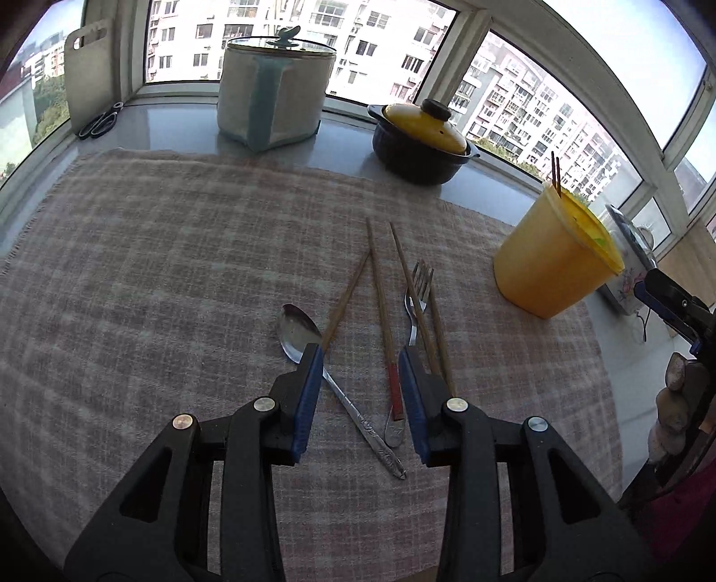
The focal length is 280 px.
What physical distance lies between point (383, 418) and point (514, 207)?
0.519 metres

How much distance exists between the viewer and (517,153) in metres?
0.582

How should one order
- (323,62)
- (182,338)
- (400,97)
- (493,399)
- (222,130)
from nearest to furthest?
(182,338), (493,399), (323,62), (222,130), (400,97)

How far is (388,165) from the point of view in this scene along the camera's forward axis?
397 mm

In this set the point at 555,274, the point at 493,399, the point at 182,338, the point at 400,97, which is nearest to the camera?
the point at 182,338

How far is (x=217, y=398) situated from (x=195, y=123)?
17.00 inches

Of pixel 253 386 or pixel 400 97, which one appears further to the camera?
pixel 400 97

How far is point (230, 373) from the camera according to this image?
0.591 feet

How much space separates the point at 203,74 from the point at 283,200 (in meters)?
0.446

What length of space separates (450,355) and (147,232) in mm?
328

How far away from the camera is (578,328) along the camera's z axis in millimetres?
348

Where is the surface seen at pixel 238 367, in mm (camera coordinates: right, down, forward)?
(-90, 63, 185)

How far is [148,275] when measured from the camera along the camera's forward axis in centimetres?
19.5

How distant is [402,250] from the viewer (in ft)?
1.004

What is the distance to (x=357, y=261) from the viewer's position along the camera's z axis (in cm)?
27.8

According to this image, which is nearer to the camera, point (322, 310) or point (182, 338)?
point (182, 338)

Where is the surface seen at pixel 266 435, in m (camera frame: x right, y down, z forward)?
(-0.026, 0.044, 0.067)

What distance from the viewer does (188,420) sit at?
0.064 meters

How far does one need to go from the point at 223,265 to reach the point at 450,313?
229mm

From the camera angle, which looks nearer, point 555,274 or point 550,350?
point 555,274

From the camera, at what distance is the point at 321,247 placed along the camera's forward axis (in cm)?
27.3

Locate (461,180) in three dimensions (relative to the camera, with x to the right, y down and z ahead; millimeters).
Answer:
(197, -197, 482)

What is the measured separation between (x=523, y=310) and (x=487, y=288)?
0.067 m
